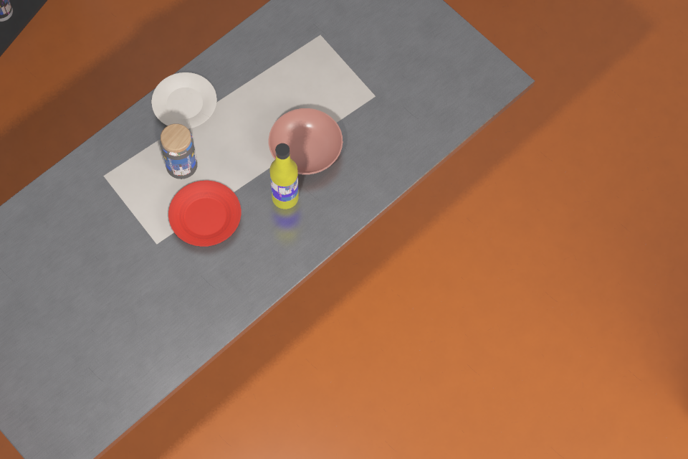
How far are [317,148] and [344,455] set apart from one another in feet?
2.83

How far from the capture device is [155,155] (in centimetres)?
289.7

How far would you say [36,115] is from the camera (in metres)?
3.67

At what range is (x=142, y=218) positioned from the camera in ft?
9.29

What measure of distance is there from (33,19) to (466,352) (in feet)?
5.37

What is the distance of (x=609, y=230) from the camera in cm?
355.7

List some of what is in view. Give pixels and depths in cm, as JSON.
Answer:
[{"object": "jar", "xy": [178, 151], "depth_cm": 275.3}]

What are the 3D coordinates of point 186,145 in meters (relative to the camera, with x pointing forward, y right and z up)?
(2.750, -0.341, 0.183)

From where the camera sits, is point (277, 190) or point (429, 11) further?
point (429, 11)

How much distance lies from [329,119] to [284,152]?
284 millimetres

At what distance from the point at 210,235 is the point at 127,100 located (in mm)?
1025

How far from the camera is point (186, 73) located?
2968 mm

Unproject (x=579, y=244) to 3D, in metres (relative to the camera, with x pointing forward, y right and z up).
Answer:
(3.538, 0.657, -0.043)

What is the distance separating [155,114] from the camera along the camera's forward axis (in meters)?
2.92

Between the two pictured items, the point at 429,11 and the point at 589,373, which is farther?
the point at 589,373

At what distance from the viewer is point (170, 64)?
375.1cm

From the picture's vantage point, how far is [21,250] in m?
2.80
